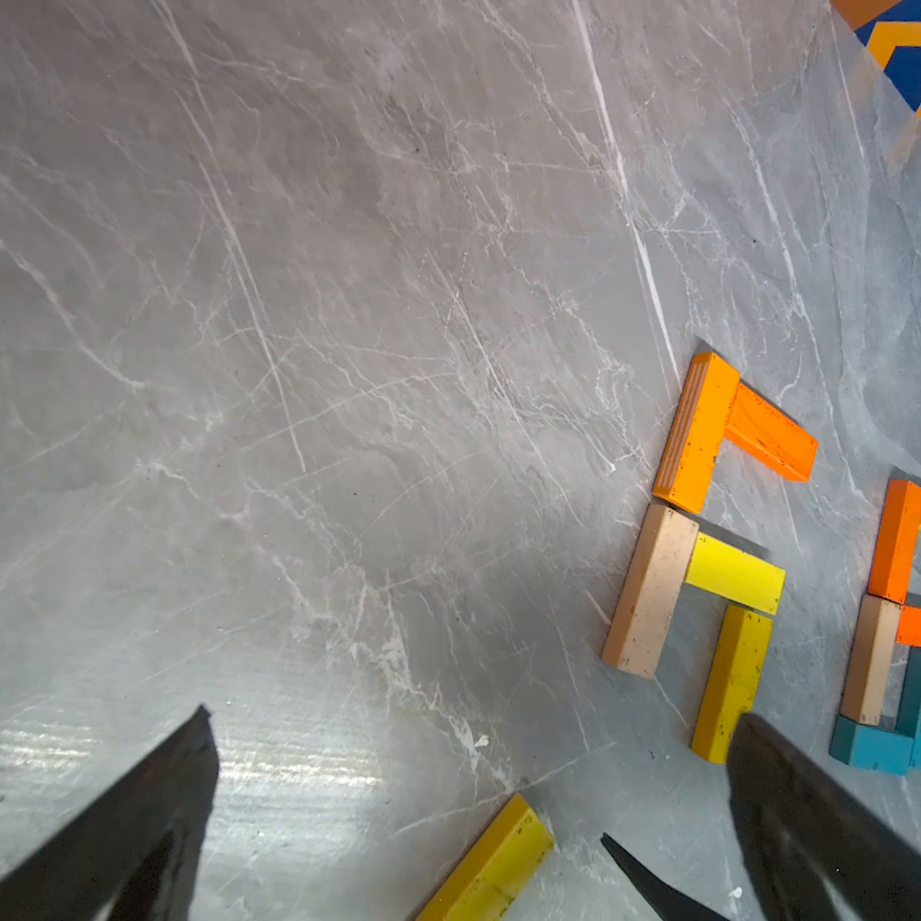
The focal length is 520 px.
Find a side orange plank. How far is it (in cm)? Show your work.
Pixel: (904, 493)
Endpoints: (886, 597), (908, 482)
Span in the image = sqrt((908 - 886)^2 + (597 - 482)^2) = 117 px
Physical span ≈ 8.7 cm
Depth = focal length * physical span / span in the image = 520 * 8.7 / 117 = 38.7 cm
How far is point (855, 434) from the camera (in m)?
0.397
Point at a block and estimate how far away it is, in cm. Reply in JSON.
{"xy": [741, 654], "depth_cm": 32.6}
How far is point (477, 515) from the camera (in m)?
0.254
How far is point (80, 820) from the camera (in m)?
0.067
